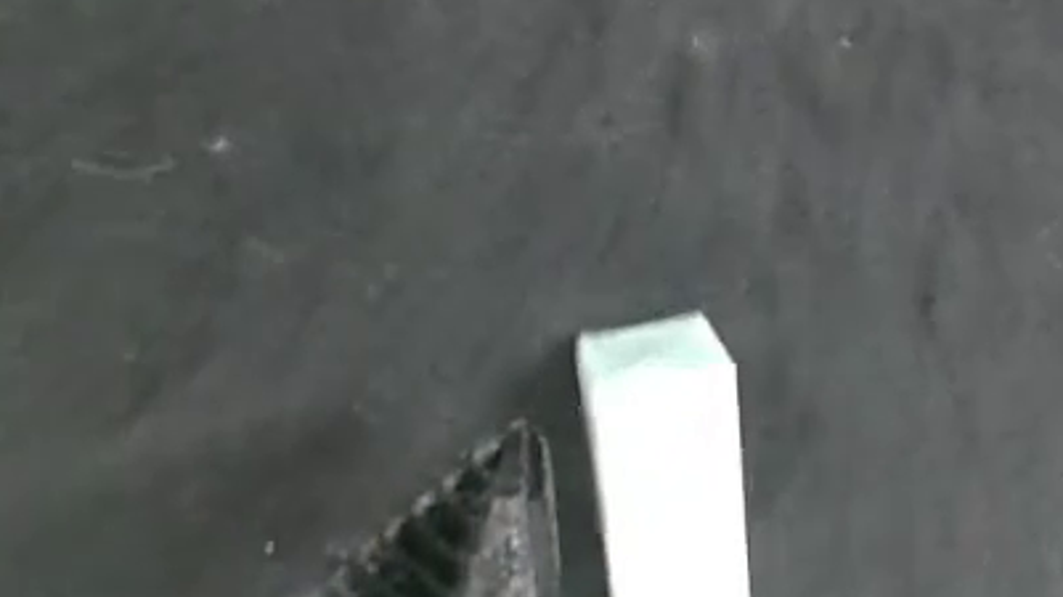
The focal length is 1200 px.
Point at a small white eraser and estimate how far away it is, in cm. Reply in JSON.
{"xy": [656, 380], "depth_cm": 13.6}
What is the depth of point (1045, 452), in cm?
17.5
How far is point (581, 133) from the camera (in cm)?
13.8
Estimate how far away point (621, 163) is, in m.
0.140
